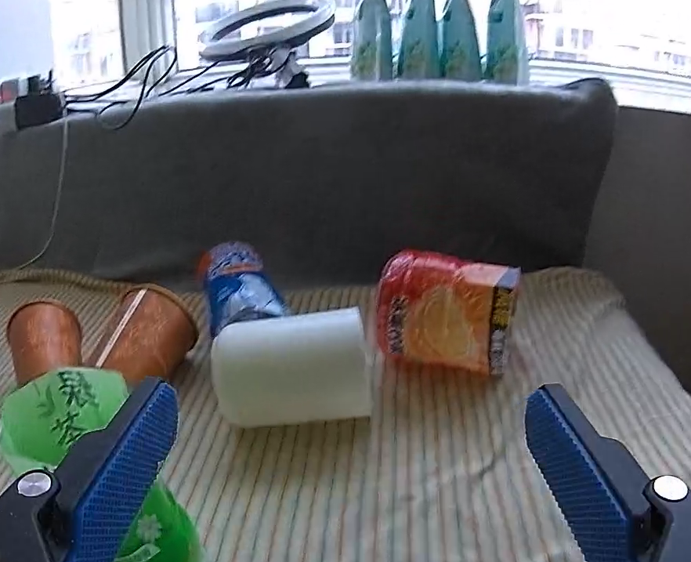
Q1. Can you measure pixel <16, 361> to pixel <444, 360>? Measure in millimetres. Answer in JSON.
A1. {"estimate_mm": 325}

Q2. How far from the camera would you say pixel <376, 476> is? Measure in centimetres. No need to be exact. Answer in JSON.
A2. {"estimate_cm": 27}

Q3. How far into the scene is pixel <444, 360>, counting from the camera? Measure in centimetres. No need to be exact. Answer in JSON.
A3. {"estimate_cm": 33}

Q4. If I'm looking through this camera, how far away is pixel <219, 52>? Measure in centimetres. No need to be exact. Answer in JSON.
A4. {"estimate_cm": 67}

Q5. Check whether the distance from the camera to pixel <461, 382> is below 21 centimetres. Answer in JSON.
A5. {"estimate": false}

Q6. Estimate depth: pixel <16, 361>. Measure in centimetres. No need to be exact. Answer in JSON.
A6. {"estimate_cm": 31}

